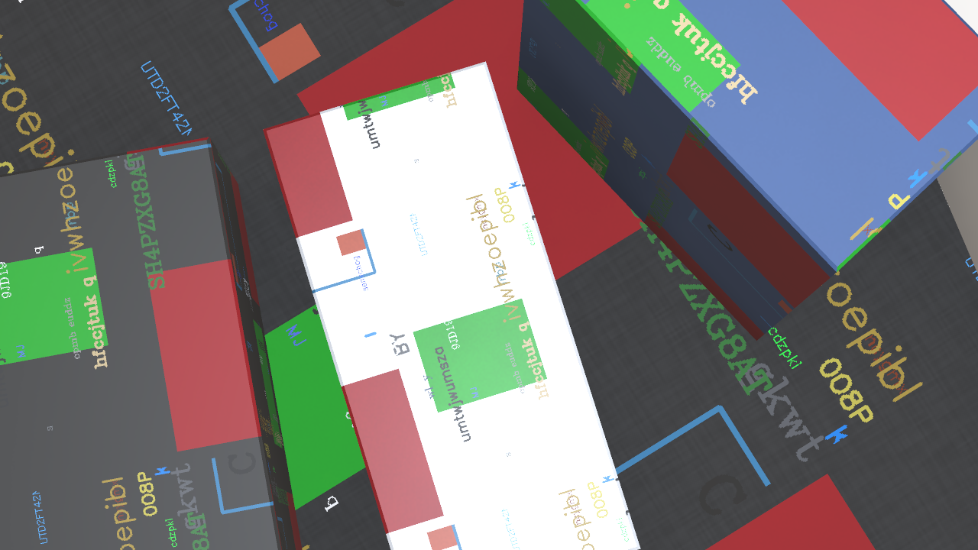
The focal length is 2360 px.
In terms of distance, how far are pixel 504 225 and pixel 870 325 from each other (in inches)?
5.19

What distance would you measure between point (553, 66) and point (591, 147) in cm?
4.9

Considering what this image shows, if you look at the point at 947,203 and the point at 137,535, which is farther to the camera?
the point at 947,203

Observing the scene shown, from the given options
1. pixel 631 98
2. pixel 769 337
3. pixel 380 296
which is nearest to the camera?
pixel 631 98

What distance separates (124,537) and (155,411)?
3.3 centimetres

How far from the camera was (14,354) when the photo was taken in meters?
0.603

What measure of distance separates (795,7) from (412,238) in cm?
12.5

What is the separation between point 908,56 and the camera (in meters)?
0.533

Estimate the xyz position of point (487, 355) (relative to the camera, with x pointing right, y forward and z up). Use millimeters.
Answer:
(0, 603, -21)

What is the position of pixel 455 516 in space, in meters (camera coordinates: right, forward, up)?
(-0.008, 0.598, -0.061)

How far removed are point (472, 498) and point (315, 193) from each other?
0.289ft

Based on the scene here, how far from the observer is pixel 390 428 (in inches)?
23.64

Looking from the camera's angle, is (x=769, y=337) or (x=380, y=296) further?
(x=769, y=337)

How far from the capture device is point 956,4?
0.690m

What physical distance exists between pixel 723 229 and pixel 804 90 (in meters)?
0.071

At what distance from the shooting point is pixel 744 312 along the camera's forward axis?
66.0 cm

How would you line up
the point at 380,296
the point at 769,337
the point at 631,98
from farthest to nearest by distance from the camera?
the point at 769,337, the point at 380,296, the point at 631,98

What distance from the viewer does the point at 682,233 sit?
2.120 ft

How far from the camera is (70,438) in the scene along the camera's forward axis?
1.970 feet

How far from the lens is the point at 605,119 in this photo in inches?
24.14

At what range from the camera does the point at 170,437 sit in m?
0.601

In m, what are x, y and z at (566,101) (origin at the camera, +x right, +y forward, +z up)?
(0.021, 0.639, 0.047)
